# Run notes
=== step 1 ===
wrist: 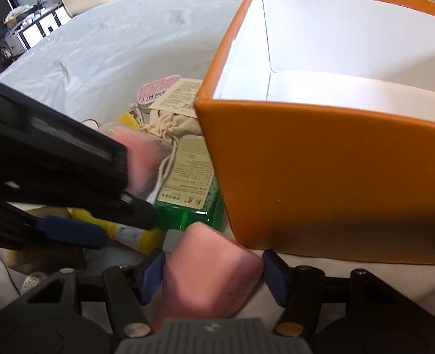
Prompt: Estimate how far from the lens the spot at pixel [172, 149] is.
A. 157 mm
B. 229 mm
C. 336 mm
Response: B

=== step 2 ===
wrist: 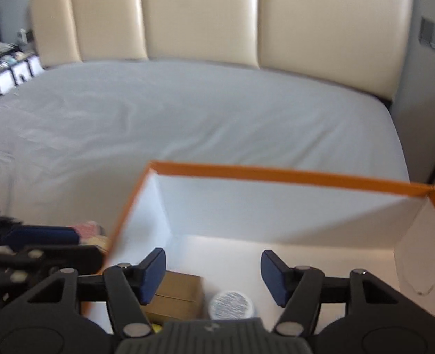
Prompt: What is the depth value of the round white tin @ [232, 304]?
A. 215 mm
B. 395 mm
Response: A

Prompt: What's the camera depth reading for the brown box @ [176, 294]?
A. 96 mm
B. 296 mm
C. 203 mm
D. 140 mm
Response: C

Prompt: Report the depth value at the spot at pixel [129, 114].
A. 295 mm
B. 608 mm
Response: B

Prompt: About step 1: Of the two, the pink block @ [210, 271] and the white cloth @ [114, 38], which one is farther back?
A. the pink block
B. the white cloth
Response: B

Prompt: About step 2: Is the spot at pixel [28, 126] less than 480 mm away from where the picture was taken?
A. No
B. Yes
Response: A

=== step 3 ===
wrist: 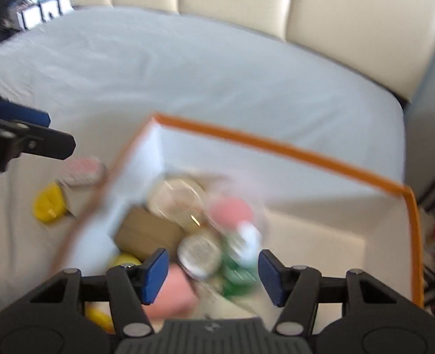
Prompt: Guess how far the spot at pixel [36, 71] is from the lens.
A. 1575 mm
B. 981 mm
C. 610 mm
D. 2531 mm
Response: C

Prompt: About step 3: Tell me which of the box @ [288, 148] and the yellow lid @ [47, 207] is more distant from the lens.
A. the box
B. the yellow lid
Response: B

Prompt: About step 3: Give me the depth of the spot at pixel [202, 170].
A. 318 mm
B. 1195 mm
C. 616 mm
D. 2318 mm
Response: A

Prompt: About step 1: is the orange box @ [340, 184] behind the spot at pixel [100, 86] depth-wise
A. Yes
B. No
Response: B

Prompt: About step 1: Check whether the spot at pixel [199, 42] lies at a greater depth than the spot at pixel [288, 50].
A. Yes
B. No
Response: A

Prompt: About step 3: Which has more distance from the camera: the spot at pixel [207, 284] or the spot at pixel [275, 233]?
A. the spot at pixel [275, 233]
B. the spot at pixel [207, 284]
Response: A

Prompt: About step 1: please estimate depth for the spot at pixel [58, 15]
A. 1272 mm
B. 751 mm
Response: A

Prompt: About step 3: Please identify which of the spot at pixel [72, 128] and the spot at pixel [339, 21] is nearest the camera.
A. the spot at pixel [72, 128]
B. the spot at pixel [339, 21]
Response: A

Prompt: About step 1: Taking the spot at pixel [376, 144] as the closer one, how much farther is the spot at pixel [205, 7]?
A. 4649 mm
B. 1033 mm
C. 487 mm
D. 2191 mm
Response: C

